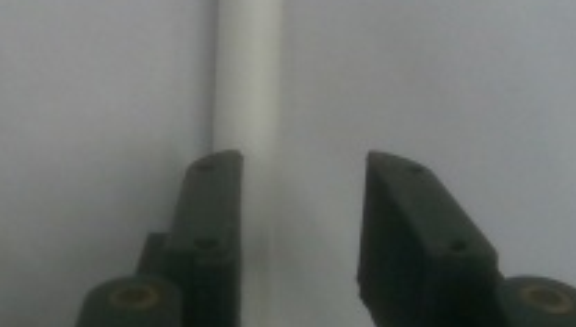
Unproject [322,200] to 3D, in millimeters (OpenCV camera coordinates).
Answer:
(7, 8, 134)

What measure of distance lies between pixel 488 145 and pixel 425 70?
0.088 ft

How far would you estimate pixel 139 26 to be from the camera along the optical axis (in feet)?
0.376

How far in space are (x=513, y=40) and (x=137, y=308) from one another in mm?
127

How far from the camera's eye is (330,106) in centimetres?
13.4

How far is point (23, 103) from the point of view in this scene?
10.6 cm

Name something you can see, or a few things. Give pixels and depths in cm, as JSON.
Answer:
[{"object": "slim white plastic marker", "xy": [250, 23], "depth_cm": 11.9}]

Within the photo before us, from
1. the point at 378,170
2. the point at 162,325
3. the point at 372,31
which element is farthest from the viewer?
the point at 372,31

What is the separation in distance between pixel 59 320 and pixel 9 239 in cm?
1.8

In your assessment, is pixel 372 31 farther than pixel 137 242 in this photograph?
Yes

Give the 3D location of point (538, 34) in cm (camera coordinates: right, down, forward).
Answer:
(6.5, -3.3, 16.0)

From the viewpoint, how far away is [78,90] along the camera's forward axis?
0.110 metres

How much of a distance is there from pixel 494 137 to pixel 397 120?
0.097ft

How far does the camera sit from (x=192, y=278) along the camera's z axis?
70 millimetres

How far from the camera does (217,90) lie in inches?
4.75

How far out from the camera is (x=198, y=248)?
0.072 m

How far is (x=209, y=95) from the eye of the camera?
0.122 m

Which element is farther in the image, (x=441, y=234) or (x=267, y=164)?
(x=267, y=164)
